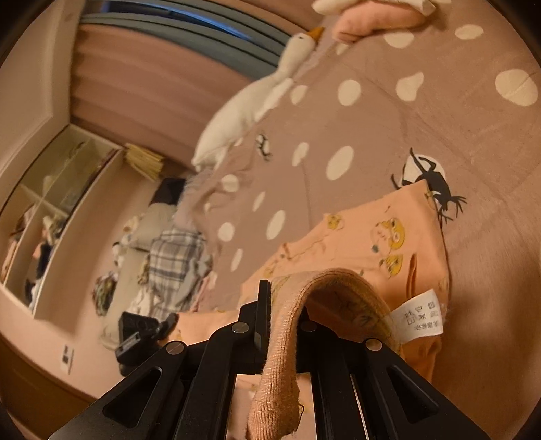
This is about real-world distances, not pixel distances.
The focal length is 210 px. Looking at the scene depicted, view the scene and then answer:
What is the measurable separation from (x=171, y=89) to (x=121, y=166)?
0.92 metres

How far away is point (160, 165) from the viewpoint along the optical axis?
5.080ft

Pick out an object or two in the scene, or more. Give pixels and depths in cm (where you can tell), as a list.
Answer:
- white care label (418, 320)
- white stuffed goose (256, 96): 71.0 cm
- garment (379, 243): 18.4 cm

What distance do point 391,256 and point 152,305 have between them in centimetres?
107.9

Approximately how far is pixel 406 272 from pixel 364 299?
0.271 feet

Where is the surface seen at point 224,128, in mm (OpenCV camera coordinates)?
(-176, -354, 749)

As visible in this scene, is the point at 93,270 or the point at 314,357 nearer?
the point at 314,357

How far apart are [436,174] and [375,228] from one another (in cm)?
8.6

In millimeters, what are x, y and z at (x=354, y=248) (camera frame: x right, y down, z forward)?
(90, 30, 211)

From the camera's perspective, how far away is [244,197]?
701 millimetres

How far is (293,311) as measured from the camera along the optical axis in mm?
75

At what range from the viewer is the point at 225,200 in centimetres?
75.2

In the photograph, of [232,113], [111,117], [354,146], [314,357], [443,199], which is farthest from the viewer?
[111,117]

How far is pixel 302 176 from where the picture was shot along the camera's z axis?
0.43 metres

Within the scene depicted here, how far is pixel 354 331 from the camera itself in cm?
9.8

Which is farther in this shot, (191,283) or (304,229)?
(191,283)

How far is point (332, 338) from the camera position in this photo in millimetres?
72

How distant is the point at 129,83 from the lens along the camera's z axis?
3.508ft
